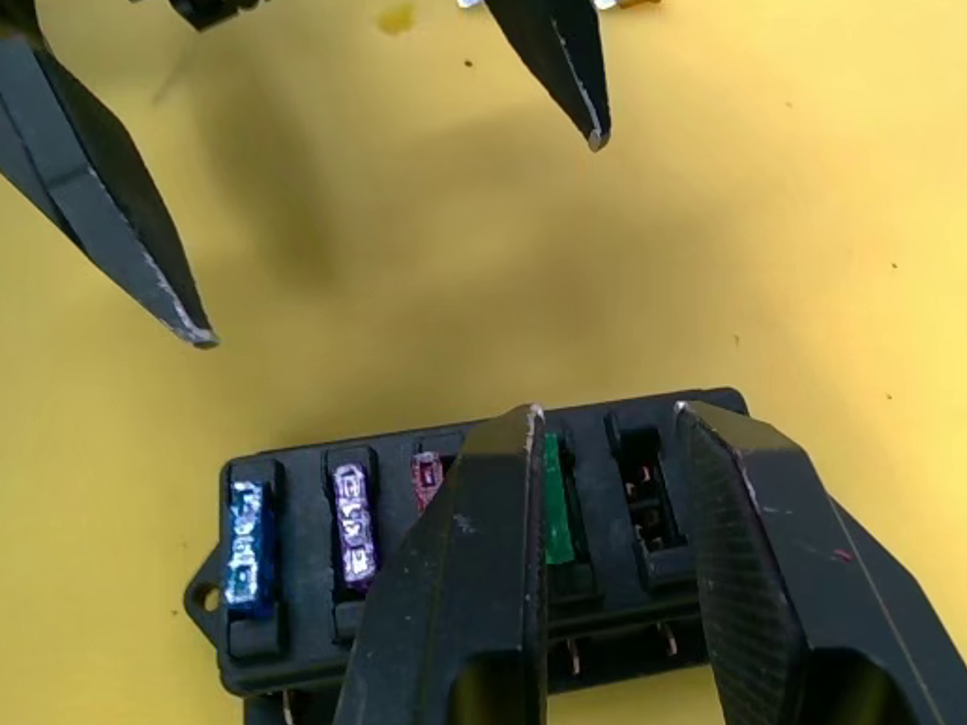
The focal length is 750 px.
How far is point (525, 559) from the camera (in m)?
0.07
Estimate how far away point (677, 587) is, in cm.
11.8
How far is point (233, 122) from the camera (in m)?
0.19
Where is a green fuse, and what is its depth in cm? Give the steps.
Pixel: (559, 547)
Edge pixels: (556, 435), (560, 562)
Size in pixels = sqrt((560 - 556)**2 + (562 - 435)**2) = 127 px
Physical size ~ 2.2 cm
Distance = focal length * physical size / size in pixels = 750 * 2.2 / 127 = 13.0 cm
